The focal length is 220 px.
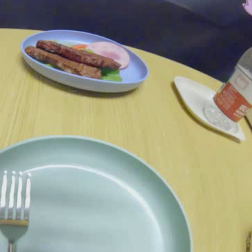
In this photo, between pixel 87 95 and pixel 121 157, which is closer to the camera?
pixel 121 157

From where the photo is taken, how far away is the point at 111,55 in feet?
1.382

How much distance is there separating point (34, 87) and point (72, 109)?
6.9 centimetres

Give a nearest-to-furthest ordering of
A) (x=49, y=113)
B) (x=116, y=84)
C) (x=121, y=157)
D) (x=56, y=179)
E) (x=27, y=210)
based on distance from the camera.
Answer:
1. (x=27, y=210)
2. (x=56, y=179)
3. (x=121, y=157)
4. (x=49, y=113)
5. (x=116, y=84)

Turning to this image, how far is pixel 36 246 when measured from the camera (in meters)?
0.133

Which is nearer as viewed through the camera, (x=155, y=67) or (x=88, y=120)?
(x=88, y=120)

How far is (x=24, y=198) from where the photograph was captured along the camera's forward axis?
0.157 metres

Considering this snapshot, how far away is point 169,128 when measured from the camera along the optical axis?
0.334 metres

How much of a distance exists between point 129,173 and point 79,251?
95mm

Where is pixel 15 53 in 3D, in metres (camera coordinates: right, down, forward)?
(-0.182, -0.166, 0.363)

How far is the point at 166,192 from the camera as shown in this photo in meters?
0.203

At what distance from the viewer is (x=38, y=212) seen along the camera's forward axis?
0.155 meters

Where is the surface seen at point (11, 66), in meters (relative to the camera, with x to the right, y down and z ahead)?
(-0.171, -0.121, 0.321)

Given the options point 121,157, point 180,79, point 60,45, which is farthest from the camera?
point 180,79

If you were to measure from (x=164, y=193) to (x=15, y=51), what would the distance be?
0.365 metres

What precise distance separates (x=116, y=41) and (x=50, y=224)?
2.042 ft

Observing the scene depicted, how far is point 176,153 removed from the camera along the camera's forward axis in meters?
0.297

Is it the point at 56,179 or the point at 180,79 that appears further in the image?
the point at 180,79

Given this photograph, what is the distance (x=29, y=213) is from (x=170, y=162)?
0.188 m

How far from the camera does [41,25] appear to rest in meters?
0.557

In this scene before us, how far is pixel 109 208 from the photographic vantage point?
0.186m

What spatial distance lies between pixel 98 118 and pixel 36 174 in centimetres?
13.1

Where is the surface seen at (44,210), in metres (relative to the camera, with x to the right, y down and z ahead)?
(-0.063, 0.079, 0.158)
